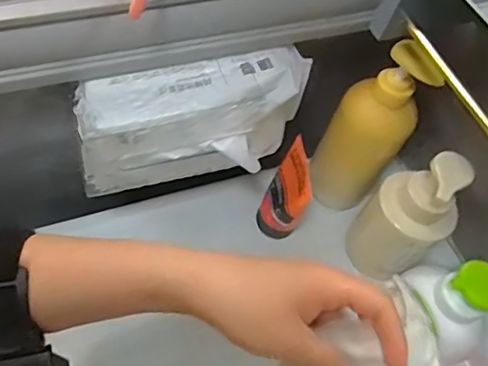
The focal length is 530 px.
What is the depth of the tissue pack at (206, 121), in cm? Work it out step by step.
Opposite edges: (77, 135), (302, 97)
True size ≈ 22.2 cm
Apparent size = sqrt((302 - 77)^2 + (135 - 97)^2) = 228 px
Depth = focal length * true size / apparent size = 530 * 22.2 / 228 = 51.6 cm
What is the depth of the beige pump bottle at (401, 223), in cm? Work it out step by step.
Opposite edges: (350, 262), (469, 162)
True size ≈ 15.2 cm
Apparent size = sqrt((469 - 350)^2 + (262 - 162)^2) = 155 px
Depth = focal length * true size / apparent size = 530 * 15.2 / 155 = 52.0 cm
